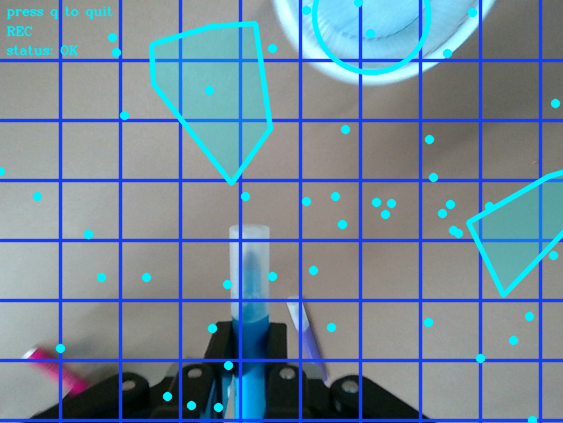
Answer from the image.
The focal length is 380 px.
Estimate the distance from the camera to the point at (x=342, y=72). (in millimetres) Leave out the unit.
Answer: 169
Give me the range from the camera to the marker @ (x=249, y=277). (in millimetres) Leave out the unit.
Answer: 139
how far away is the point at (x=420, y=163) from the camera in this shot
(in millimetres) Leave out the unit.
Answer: 285
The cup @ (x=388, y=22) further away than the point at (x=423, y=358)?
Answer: no
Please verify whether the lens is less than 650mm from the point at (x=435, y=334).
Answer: yes
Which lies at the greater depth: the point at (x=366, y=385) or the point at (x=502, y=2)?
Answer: point at (x=502, y=2)
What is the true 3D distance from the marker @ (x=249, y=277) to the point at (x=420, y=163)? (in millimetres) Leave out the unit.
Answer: 196
